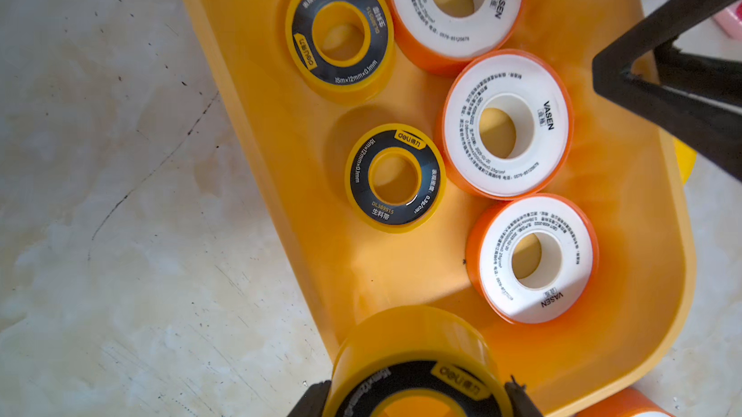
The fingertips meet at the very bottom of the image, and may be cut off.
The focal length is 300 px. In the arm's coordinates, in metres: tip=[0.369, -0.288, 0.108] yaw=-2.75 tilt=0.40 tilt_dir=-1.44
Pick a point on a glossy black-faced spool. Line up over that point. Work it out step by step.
Glossy black-faced spool: at (410, 342)
Where the gripper would land: (410, 405)
Gap right in the image ~ -0.002 m
Gap up in the image ~ 0.027 m
Image right, in the arm's axes = (cos(yaw), sin(yaw)) = (cos(-2.75), sin(-2.75)) = (-0.924, -0.382)
Image up, in the arm's axes = (-sin(yaw), cos(yaw)) = (0.382, -0.924)
Move = gap right * image right + gap up * image up = -0.002 * (-0.924, -0.382) + 0.027 * (0.382, -0.924) = (0.012, -0.024) m
New position = tip + move = (0.369, -0.288) + (0.012, -0.024) = (0.381, -0.312) m
Length of the move = sqrt(0.012**2 + (-0.024)**2) = 0.027 m
Lined up to begin with (within 0.02 m)? 0.027 >= 0.02, so no
